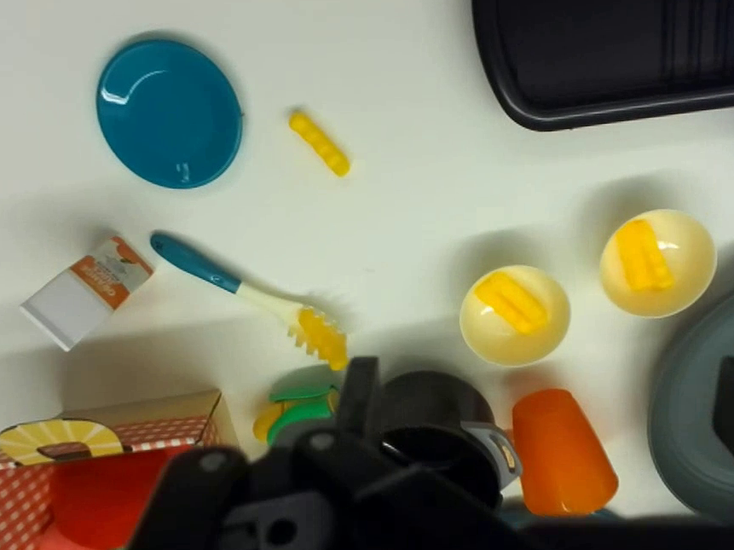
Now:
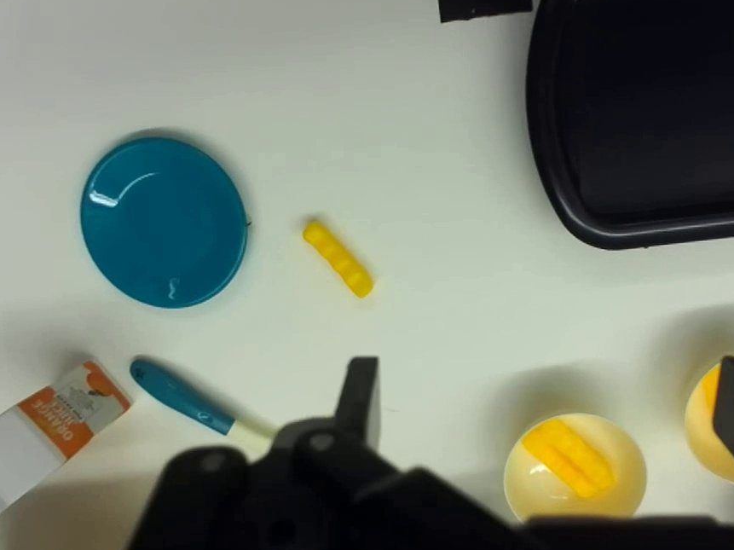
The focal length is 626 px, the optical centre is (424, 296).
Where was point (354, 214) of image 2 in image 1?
[330, 105]
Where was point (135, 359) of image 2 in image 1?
[154, 233]
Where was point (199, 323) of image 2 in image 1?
[206, 201]
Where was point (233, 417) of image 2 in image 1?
[239, 279]
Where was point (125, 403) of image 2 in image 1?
[149, 270]
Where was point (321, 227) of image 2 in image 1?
[304, 117]
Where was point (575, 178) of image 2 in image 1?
[513, 71]
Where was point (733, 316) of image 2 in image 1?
[642, 185]
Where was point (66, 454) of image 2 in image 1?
[112, 306]
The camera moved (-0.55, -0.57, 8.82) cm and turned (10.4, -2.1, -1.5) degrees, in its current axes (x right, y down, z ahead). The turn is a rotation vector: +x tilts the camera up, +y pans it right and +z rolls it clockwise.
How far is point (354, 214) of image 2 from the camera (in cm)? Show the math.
Match in image 1: (330, 105)
Lens distortion: small
With the camera's turn undone = (330, 105) rotated by (-10.4, 2.1, 1.5) degrees = (360, 223)
Disparity in y = 223 − 214 = 9 px, too small to triangulate
Depth ≈ 36.6 cm
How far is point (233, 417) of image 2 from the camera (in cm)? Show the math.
Match in image 1: (239, 279)
Lens distortion: small
With the camera's turn undone = (239, 279) rotated by (-10.4, 2.1, 1.5) degrees = (261, 388)
Disparity in y = 388 − 417 = -29 px
Pixels from centre = 388 − 296 = 92 px
Depth = (focal length × move down − pixels from centre × move ahead) ÷ disparity = (626 × (-0.57) − 92 × 8.82) ÷ (-29) = (-356.82 − 811.44) ÷ (-29) = -1168.26 ÷ (-29) = 40.3 cm
